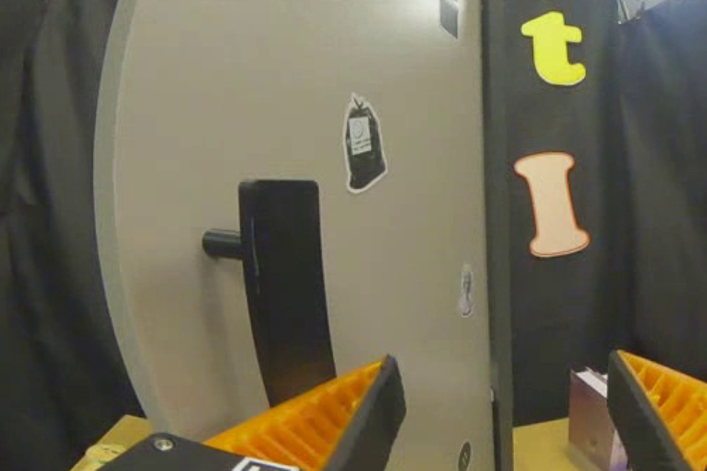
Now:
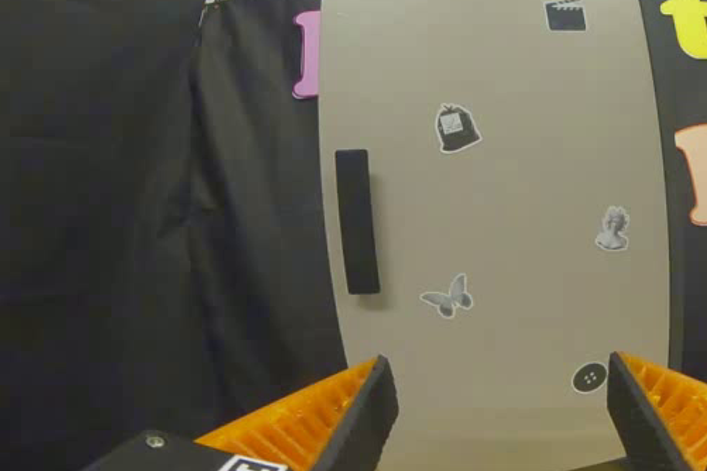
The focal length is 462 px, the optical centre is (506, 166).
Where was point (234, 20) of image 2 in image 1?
out of view
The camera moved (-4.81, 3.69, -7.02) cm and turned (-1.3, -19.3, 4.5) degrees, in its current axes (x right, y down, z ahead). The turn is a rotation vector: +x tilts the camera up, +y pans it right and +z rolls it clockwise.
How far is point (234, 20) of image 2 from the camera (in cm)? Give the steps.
Match in image 1: out of view, so can't triangulate
Estimated depth ≈ 117.0 cm
